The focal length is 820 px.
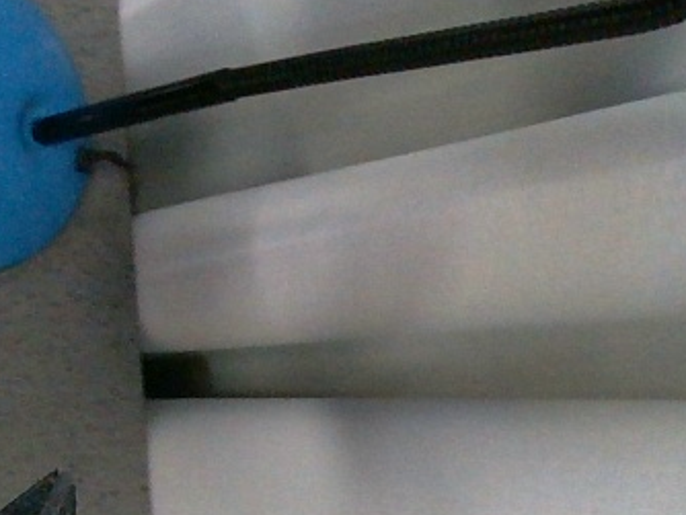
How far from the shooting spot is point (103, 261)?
15.85 inches

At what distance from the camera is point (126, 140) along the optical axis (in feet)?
1.453

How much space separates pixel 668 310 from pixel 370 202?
120 millimetres

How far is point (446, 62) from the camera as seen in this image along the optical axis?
0.774ft

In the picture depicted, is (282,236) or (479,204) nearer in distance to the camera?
(479,204)

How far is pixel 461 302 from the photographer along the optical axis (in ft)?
0.989

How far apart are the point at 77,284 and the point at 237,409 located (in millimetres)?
97

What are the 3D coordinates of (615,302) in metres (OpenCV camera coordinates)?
(0.089, 0.015, 0.268)

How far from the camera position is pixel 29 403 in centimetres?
35.9

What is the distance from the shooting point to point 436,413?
1.038 ft

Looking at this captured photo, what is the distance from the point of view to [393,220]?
0.314m

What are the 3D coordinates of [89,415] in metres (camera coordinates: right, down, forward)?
(-0.121, 0.075, 0.383)

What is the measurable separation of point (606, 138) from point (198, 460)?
0.237m

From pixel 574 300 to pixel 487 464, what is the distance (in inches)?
2.56

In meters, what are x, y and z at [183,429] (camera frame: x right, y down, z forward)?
(-0.079, 0.085, 0.399)

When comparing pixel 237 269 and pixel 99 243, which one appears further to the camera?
pixel 99 243

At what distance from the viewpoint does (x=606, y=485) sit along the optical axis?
0.831 feet

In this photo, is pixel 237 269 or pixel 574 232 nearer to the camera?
pixel 574 232

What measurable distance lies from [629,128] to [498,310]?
0.250ft

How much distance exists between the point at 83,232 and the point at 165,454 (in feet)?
0.382

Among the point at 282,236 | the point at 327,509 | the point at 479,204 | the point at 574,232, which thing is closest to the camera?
the point at 574,232

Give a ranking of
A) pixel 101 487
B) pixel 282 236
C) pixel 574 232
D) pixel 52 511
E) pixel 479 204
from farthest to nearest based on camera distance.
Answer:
1. pixel 101 487
2. pixel 282 236
3. pixel 479 204
4. pixel 574 232
5. pixel 52 511

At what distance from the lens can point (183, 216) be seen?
0.401 meters
